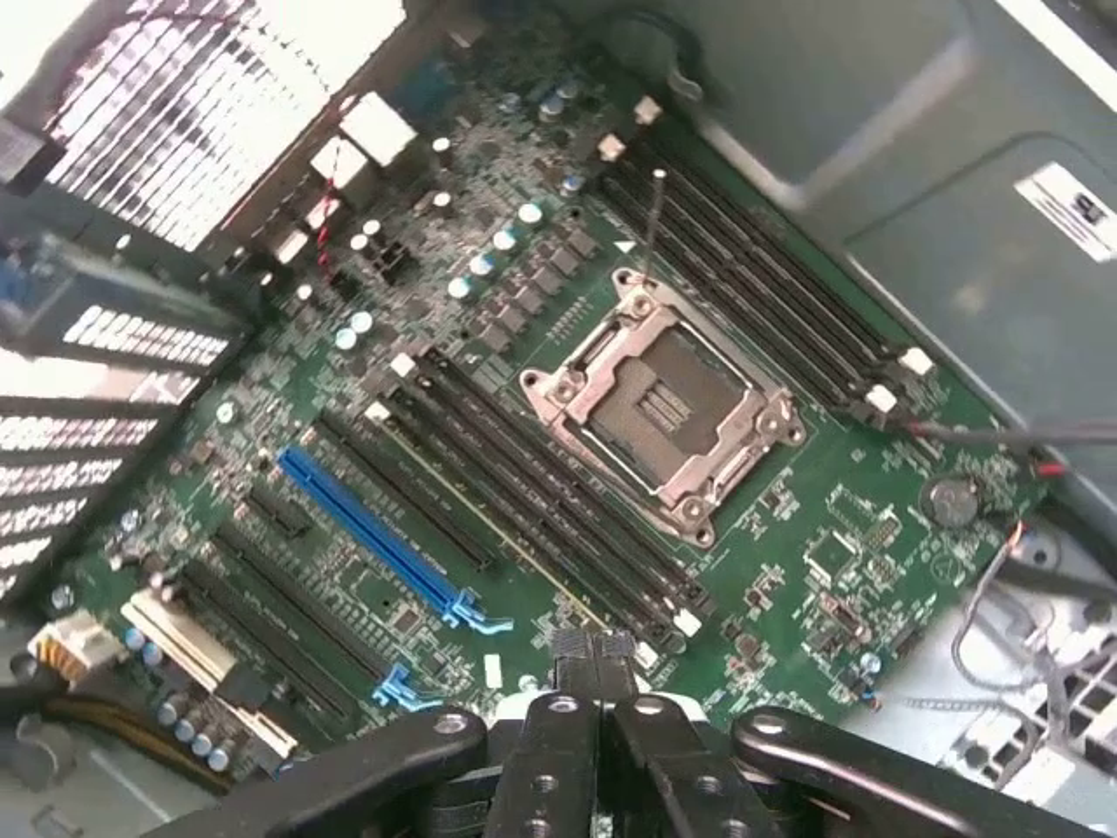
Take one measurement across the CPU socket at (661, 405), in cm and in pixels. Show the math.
Actual size ≈ 8.3 cm
Edges: (587, 339), (742, 477)
Size in the image = √((742 − 587)² + (477 − 339)²) = 208 px
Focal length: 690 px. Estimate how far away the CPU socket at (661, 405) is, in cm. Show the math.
Distance = focal length × actual size ÷ size in the image = 690 × 8.3 ÷ 208 = 27.5 cm
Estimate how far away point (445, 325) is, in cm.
27.8
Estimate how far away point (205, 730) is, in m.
0.274
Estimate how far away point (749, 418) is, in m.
0.274
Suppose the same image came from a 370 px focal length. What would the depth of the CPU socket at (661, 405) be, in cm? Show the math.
Distance = focal length × actual size ÷ size in the image = 370 × 8.3 ÷ 208 = 14.8 cm
